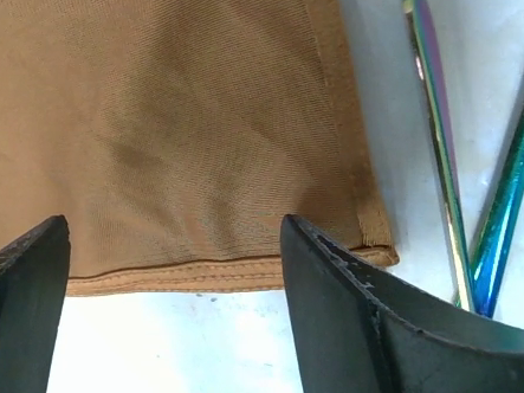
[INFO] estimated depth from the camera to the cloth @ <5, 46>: 0.174 metres
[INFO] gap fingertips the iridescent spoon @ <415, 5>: 0.084 metres
